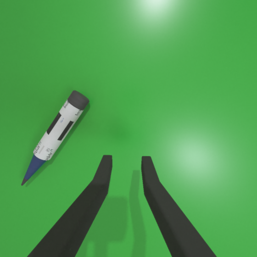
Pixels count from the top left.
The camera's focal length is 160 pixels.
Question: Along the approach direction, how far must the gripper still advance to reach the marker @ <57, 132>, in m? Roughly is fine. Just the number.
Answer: 0.03

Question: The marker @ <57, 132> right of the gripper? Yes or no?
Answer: no

